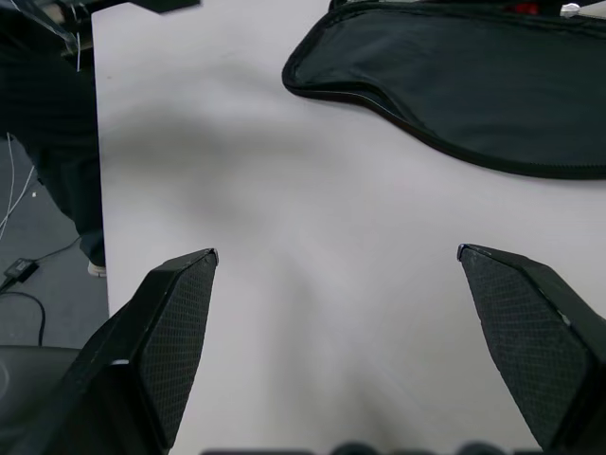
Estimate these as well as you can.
(1) What is the depth value of the spot at <175, 310>? Report lengths in cm. Tell me briefly.
Solution: Around 7.2cm.
(2) Which is nearer to the camera, would you say: the spot at <396, 356> or the spot at <375, 73>? Tell me briefly.
Solution: The spot at <396, 356> is nearer.
(3) I want to know how far the spot at <252, 183> is from the camera. Report lengths in cm. Tell me briefly.
Solution: 21.7cm or so.
(4) Depth-wise, which is further back, the spot at <364, 92> or the spot at <123, 286>? Tell me briefly.
Solution: The spot at <364, 92> is deeper.
(5) What's the distance to the spot at <382, 118> from the camera position? Report lengths in cm. Tell me briefly.
Solution: 23.9cm.
